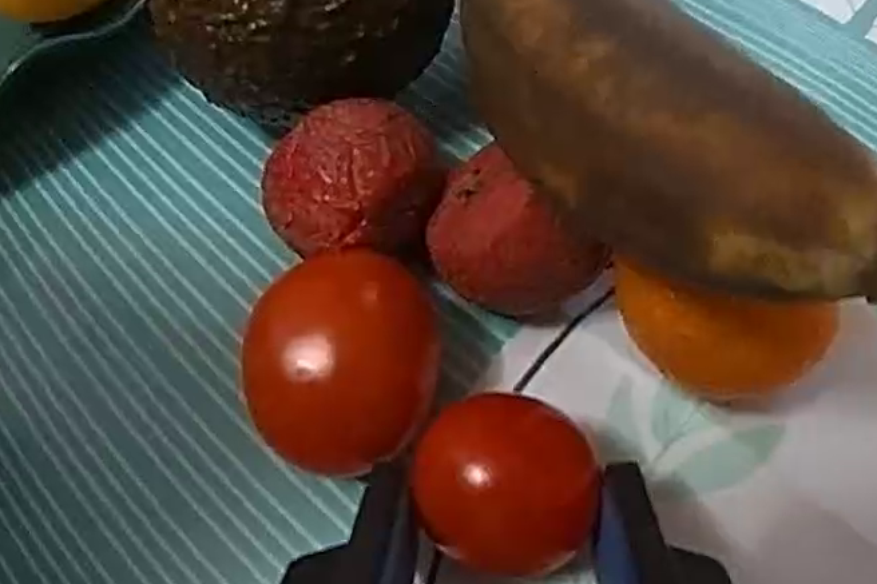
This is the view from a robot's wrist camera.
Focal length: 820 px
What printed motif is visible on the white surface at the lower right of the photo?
Green leaves
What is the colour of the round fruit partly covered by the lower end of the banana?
Orange
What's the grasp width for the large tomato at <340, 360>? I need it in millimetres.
I'd put it at 32 millimeters.
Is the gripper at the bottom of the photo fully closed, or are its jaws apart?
Its jaws are apart, on either side of a tomato
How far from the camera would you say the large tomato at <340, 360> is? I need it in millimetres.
Estimated at 121 millimeters.
